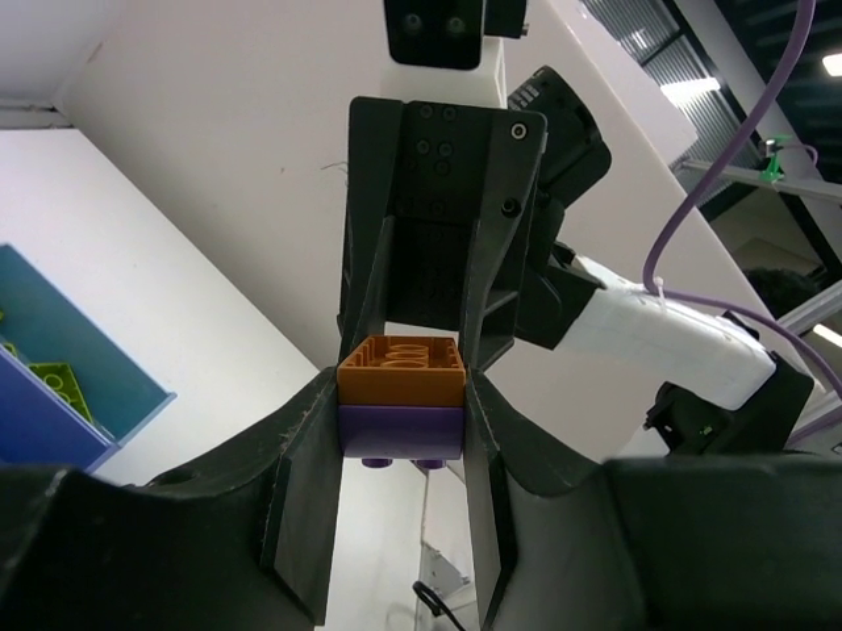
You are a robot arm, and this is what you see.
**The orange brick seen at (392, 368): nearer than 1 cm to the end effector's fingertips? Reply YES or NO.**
NO.

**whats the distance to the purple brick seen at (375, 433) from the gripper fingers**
I'd put it at 23 mm.

